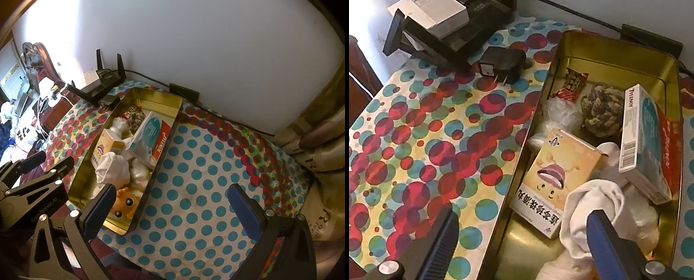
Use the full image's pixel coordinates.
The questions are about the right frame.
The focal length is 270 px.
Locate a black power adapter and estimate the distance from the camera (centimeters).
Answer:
[501,65], 33.7 centimeters

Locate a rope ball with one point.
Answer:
(600, 107)

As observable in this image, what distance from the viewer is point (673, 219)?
0.679 ft

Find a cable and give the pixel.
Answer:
(615, 28)

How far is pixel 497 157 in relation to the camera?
0.303 meters

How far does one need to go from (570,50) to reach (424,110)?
0.686ft

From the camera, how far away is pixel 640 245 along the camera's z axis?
216 mm

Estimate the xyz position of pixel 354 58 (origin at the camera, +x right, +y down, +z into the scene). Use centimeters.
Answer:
(-59.6, -29.0, 81.4)

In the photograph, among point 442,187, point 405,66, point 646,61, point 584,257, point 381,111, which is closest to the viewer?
point 584,257

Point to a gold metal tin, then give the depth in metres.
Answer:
[675,83], 0.281 metres

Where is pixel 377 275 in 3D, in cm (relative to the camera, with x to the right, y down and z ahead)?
(-4.3, 4.1, 6.7)

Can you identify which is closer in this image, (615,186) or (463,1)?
(615,186)

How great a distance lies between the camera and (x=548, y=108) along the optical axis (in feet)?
0.928

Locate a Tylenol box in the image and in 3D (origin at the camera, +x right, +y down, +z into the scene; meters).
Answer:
(644, 145), at (0.109, 0.005, 0.225)

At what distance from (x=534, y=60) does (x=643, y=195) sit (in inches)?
9.16

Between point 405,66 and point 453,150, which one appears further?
point 405,66

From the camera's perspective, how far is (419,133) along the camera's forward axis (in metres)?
0.325

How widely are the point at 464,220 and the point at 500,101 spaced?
0.502 feet

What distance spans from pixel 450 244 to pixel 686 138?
1.020 ft

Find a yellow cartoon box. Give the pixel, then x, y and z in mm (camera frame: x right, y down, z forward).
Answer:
(555, 178), at (28, 32, 224)

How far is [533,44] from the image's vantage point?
15.19 inches

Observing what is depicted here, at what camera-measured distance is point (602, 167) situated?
9.09 inches

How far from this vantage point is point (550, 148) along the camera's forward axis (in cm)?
23.0
